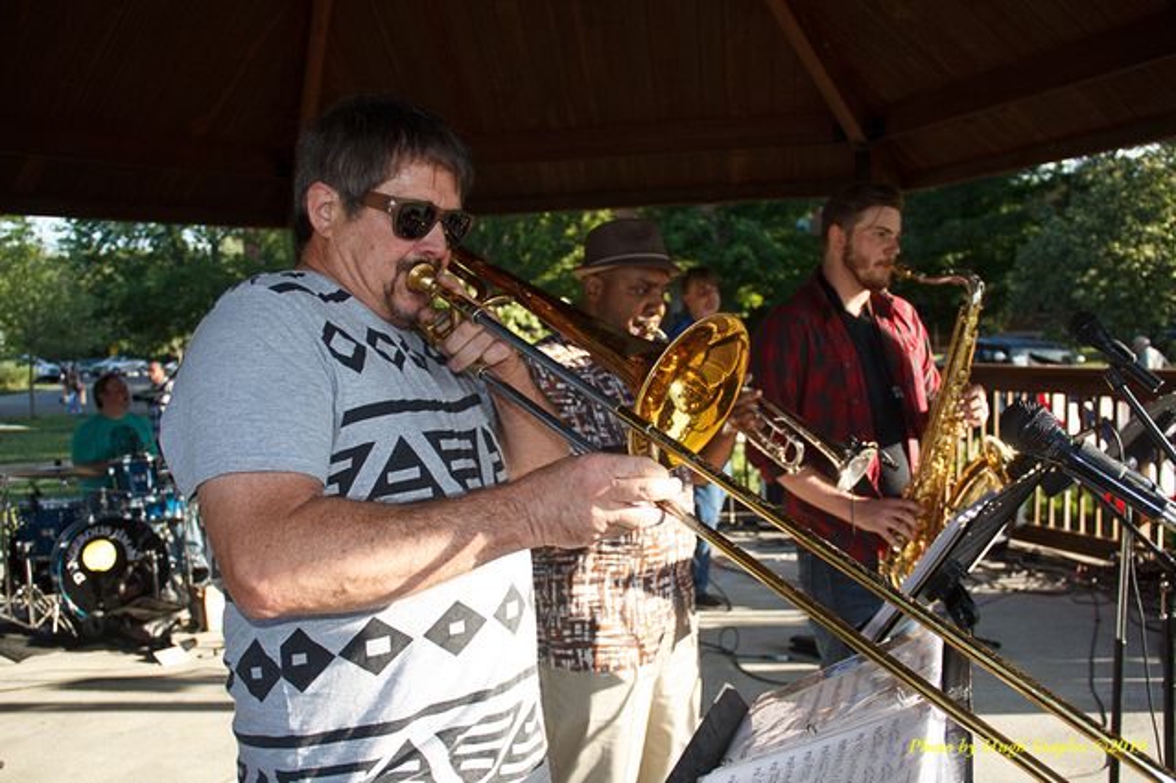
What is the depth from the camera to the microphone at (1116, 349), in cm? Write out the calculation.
Edges: (1074, 314), (1158, 393)
True span across the view ≈ 30.5 cm
Span in pixels = √((1158 − 1074)² + (393 − 314)²) = 115 px
Focal length ≈ 950 px
Depth = focal length × true span / span in pixels = 950 × 30.5 / 115 = 252.0 cm
